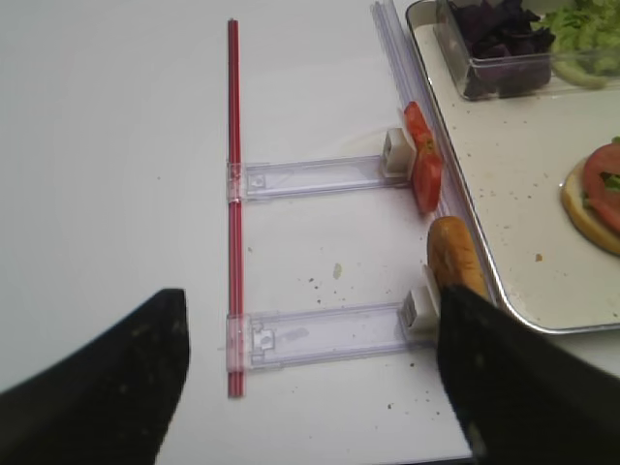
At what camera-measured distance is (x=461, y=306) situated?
10.3 cm

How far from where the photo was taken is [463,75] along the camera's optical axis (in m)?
0.446

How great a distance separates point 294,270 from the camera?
35.9 centimetres

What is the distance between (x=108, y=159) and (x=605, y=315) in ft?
1.355

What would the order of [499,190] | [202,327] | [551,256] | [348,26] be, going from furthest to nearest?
[348,26], [499,190], [551,256], [202,327]

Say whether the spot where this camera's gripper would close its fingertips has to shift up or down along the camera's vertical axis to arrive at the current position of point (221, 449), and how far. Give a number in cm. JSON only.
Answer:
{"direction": "down", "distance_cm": 11.9}

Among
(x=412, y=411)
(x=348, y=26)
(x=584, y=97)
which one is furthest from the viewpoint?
(x=348, y=26)

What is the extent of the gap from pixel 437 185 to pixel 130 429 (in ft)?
0.963

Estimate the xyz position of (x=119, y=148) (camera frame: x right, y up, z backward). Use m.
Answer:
(-0.173, 0.055, -0.430)

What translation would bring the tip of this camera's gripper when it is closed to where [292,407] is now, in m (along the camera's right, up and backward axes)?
(-0.013, -0.099, -0.185)

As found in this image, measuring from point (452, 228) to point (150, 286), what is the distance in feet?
0.725

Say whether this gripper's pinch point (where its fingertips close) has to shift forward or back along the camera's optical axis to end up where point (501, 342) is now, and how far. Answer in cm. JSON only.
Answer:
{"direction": "back", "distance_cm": 3.4}

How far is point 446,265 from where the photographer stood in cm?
27.9

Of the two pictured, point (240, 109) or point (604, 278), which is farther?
point (240, 109)

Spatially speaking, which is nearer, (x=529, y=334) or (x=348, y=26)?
(x=529, y=334)

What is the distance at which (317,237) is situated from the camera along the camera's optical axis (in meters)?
0.375

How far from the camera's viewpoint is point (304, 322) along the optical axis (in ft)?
1.105

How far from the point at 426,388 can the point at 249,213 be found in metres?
0.187

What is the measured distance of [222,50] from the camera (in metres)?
0.502

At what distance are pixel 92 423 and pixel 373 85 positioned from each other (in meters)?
0.437

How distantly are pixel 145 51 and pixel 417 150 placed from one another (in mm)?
315

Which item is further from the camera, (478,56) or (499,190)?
(478,56)

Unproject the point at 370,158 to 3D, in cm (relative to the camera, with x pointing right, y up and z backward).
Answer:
(5.2, 4.5, -41.8)

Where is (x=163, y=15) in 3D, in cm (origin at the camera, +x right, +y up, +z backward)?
(-16.6, 21.7, -53.7)

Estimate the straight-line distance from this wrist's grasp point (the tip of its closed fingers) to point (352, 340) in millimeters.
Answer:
219

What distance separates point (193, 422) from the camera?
30.2cm

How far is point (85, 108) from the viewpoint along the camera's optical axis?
45.8cm
